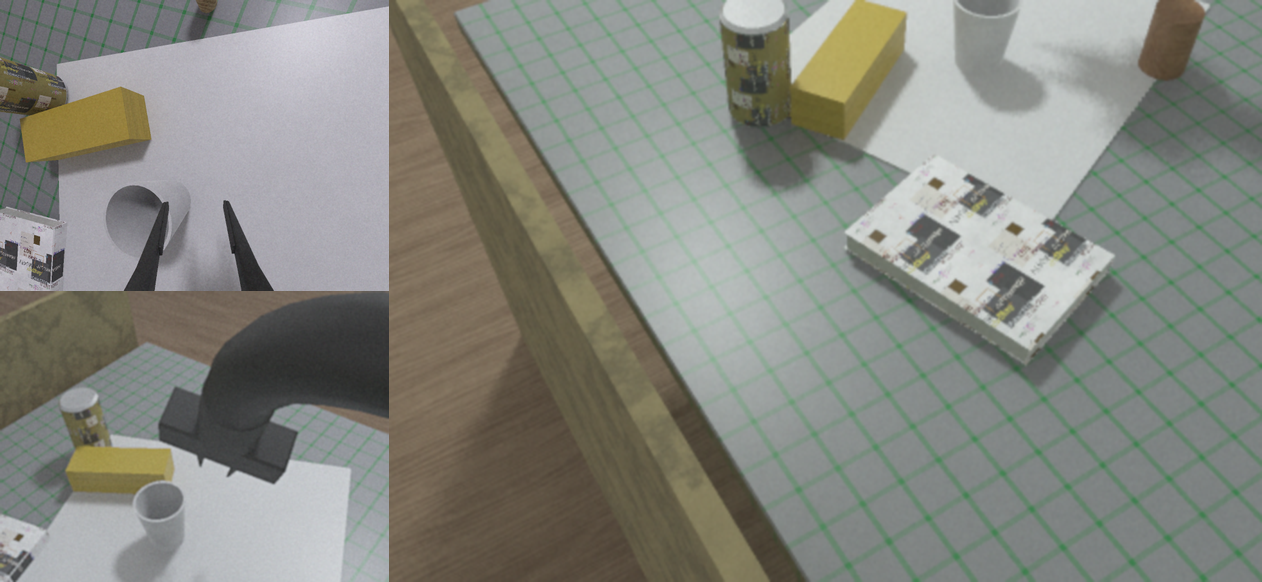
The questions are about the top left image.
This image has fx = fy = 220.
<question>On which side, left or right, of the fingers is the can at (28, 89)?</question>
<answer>Left.</answer>
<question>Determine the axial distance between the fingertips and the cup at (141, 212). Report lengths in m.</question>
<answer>0.091 m.</answer>
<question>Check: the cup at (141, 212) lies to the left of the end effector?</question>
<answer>Yes.</answer>
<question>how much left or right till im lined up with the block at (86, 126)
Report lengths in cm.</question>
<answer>Left by 12.7 cm.</answer>
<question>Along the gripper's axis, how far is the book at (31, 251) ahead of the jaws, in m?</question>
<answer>0.124 m.</answer>
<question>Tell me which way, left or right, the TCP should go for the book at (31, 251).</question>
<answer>Left.</answer>
